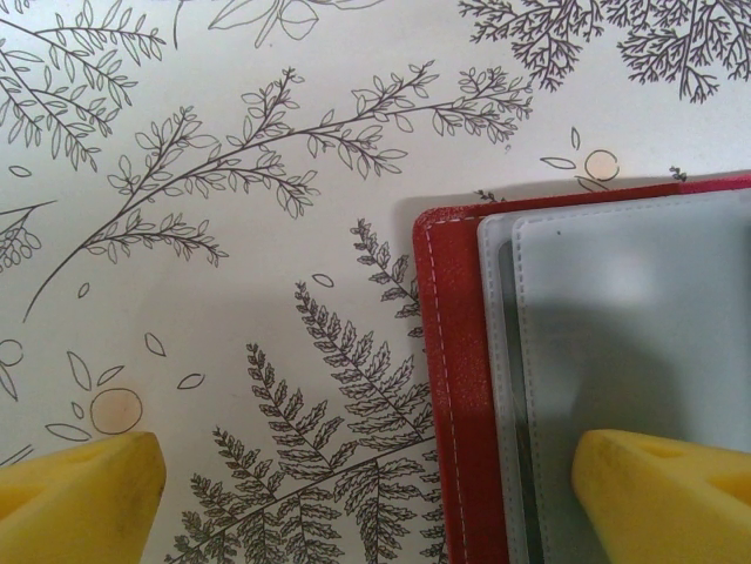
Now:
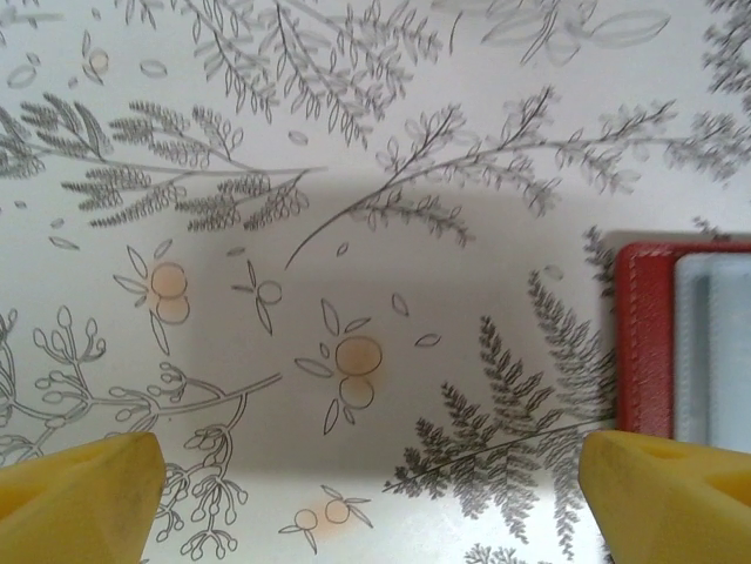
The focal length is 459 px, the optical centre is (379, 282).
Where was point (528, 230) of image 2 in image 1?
[287, 236]
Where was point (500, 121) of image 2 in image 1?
[240, 116]
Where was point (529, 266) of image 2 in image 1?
[294, 277]
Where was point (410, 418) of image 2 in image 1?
[183, 476]
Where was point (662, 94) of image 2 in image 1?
[419, 54]
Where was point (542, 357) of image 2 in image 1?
[324, 382]
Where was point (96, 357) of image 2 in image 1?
out of view
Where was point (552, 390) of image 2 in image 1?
[340, 420]
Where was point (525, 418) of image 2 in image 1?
[314, 458]
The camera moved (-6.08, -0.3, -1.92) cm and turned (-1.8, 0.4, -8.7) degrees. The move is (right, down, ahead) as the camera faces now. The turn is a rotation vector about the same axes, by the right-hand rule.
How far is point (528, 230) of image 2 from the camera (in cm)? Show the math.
Match in image 1: (287, 236)
Lens distortion: small
Without the rotation = (287, 236) rotated by (1.8, -0.4, 8.7) degrees = (292, 208)
Shift in x = 292 - 528 = -236 px
Pixels from centre = 292 - 379 = -87 px
Depth = (focal length × move right - pixels from centre × move ahead) / shift = (459 × (-6.08) - (-87) × (-1.92)) / (-236) = (-2790.72 - 167.04) / (-236) = -2957.76 / (-236) = 12.5 cm
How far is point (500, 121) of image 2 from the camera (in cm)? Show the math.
Match in image 1: (240, 116)
Lens distortion: small
Without the rotation = (240, 116) rotated by (1.8, -0.4, 8.7) degrees = (263, 79)
Shift in x = 263 - 500 = -237 px
Pixels from centre = 263 - 379 = -116 px
Depth = (focal length × move right - pixels from centre × move ahead) / shift = (459 × (-6.08) - (-116) × (-1.92)) / (-237) = (-2790.72 - 222.72) / (-237) = -3013.44 / (-237) = 12.7 cm
